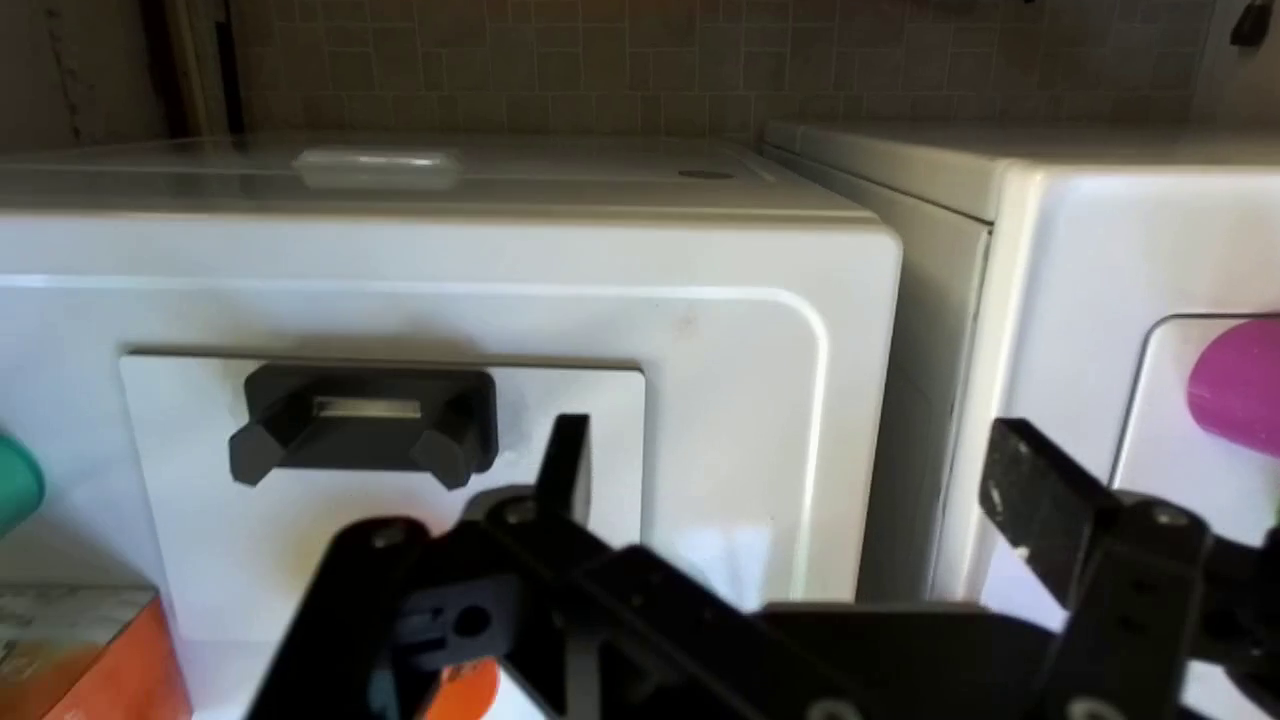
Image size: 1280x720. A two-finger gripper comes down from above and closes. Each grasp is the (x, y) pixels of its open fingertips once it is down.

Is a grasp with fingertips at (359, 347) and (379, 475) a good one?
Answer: Yes

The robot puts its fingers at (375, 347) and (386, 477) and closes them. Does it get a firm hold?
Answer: Yes

